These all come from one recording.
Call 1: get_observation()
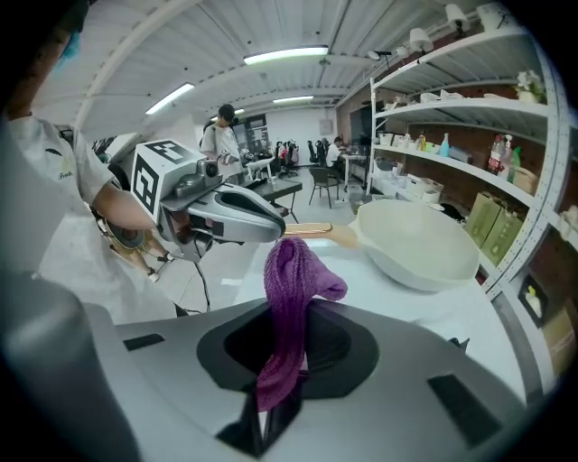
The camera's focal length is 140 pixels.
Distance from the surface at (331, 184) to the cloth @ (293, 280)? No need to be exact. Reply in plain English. About 243 cm, straight-line.
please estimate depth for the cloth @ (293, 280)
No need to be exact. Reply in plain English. About 9 cm from the camera.
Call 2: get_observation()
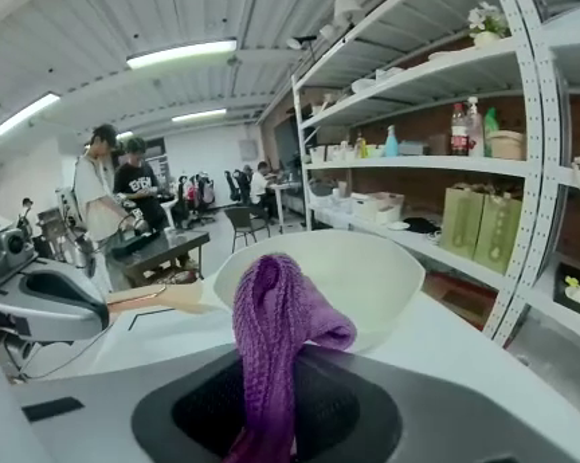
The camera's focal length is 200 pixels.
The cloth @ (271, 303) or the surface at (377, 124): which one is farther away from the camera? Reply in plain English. The surface at (377, 124) is deeper.
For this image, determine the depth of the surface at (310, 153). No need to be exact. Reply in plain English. I'd estimate 196 cm.
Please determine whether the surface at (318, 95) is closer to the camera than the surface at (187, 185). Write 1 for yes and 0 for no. 1
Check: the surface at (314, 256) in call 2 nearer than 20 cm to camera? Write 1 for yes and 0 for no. 0
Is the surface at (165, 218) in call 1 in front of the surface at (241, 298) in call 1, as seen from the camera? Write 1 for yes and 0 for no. 1
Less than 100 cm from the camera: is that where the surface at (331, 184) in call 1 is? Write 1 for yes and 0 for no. 0
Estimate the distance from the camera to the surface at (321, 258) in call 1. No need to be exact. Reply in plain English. Approximately 33 cm.
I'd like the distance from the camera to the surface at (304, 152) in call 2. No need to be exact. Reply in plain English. Its depth is about 214 cm.
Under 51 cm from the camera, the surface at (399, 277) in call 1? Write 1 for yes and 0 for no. 1
